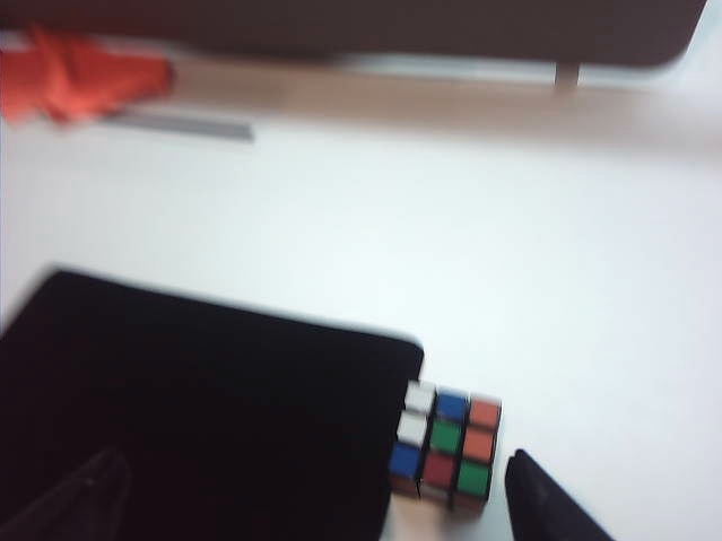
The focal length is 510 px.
Prompt: need distance the cube @ (x=448, y=445) to point (x=315, y=489)
[1] 4 inches
[2] 7 inches
Response: [1] 4 inches

Prompt: I want to know how far the cube @ (x=448, y=445) is from the camera.
[1] 7 inches
[2] 20 inches
[3] 11 inches
[4] 4 inches
Response: [3] 11 inches

Prompt: What distance is point (x=315, y=489) from the camera at?
[1] 13 inches
[2] 9 inches
Response: [1] 13 inches

Prompt: hey which is further back, point (x=324, y=38) or point (x=634, y=122)
[1] point (x=324, y=38)
[2] point (x=634, y=122)
Response: [1] point (x=324, y=38)

Prompt: Camera distance of point (x=699, y=520)?
[1] 7 inches
[2] 12 inches
Response: [2] 12 inches

Prompt: From this vantage point, how far off is point (x=617, y=116)?
[1] 20 inches
[2] 33 inches
Response: [1] 20 inches

Prompt: What is the distance between the camera and point (x=329, y=342)?
[1] 16 inches
[2] 74 inches
[3] 7 inches
[4] 34 inches
Response: [1] 16 inches

Prompt: Would you say point (x=603, y=357) sits under 7 inches away from the camera?
[1] No
[2] Yes
Response: [1] No

